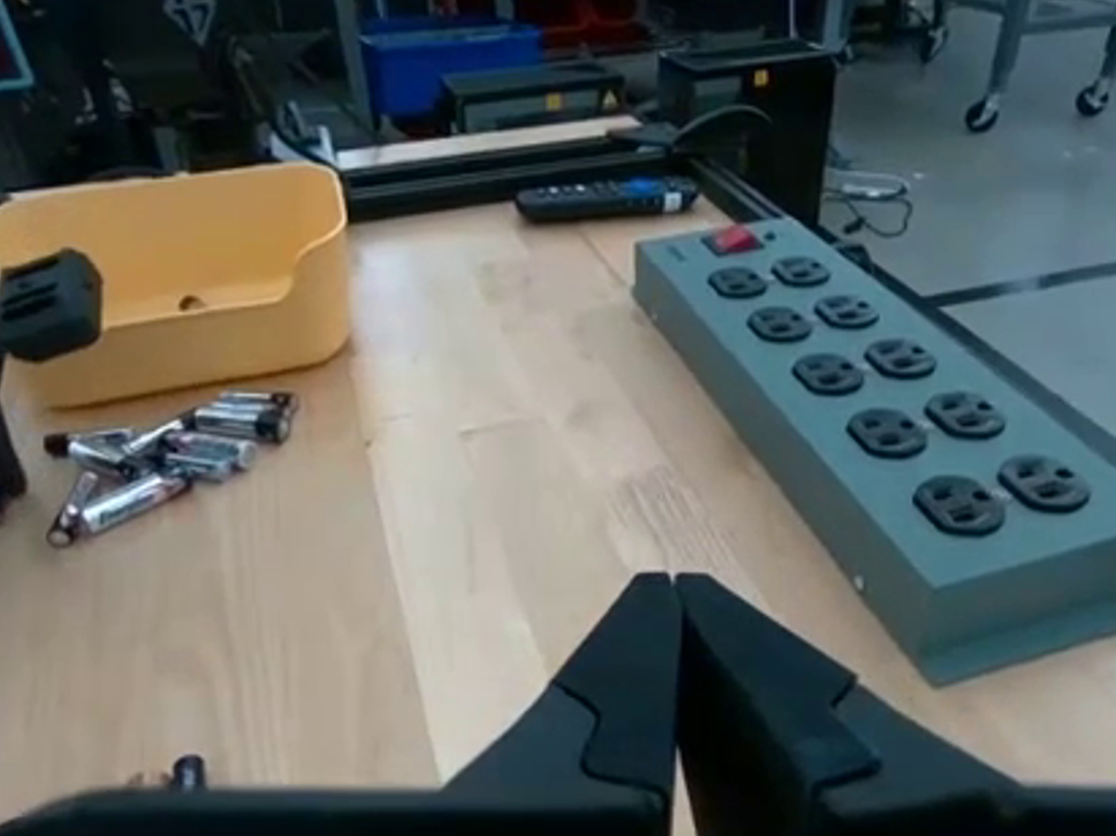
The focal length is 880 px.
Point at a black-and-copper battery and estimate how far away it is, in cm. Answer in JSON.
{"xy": [221, 419], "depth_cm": 45.0}
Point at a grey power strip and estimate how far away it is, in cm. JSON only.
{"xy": [995, 538], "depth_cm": 32.0}
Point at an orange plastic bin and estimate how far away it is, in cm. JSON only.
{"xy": [215, 245], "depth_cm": 56.9}
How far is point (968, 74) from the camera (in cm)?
377.8
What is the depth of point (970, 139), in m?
3.157
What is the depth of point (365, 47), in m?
2.562
